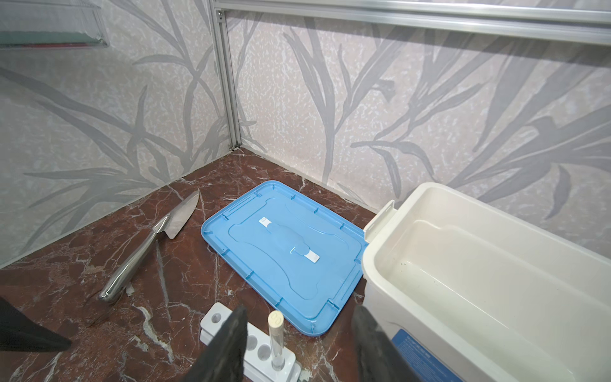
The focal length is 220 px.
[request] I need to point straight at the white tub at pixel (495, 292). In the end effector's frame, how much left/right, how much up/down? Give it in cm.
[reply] right 33.0 centimeters, then down 21.0 centimeters
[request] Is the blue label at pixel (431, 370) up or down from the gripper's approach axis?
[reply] down
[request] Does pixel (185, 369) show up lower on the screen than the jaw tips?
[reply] yep
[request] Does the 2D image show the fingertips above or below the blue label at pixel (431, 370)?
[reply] above
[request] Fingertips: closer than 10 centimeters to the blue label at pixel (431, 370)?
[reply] nope
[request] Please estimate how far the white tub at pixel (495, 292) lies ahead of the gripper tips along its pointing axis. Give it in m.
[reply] approximately 0.183 meters
